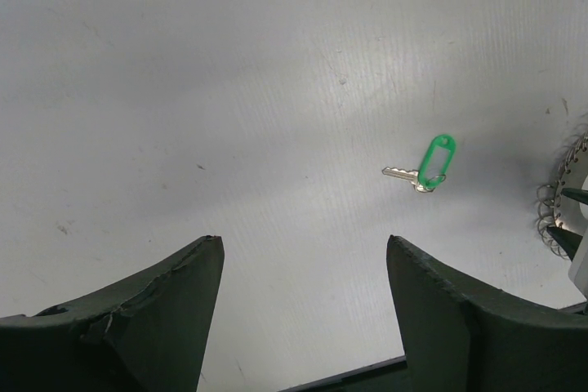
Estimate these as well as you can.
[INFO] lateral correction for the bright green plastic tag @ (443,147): right
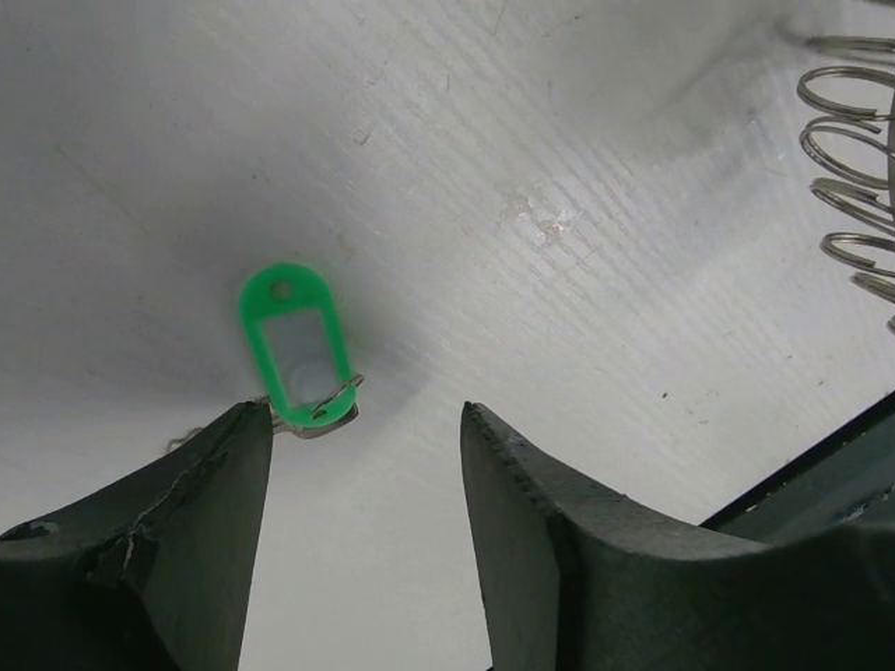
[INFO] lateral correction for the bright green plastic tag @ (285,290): left
